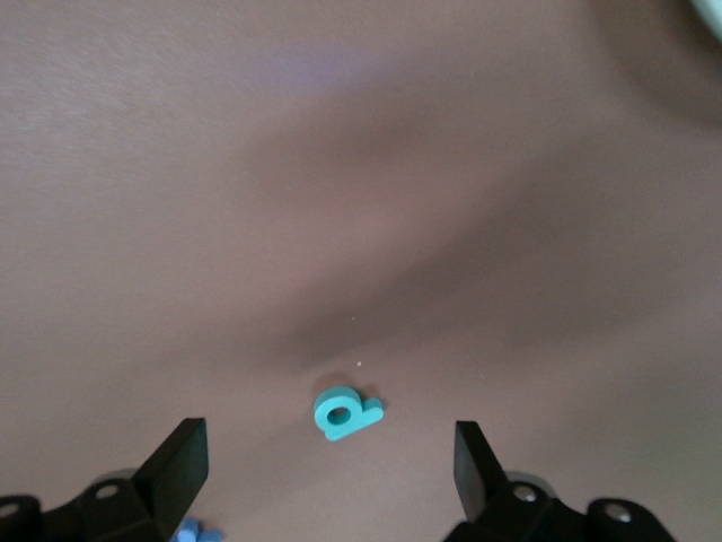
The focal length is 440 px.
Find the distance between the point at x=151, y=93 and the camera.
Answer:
0.162 metres
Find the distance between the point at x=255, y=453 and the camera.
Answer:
0.226 metres
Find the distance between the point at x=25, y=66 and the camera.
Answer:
0.155 metres
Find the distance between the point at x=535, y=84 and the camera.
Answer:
0.175 metres
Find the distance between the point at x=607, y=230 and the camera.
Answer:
0.202 metres
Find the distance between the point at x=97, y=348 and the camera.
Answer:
0.196 metres
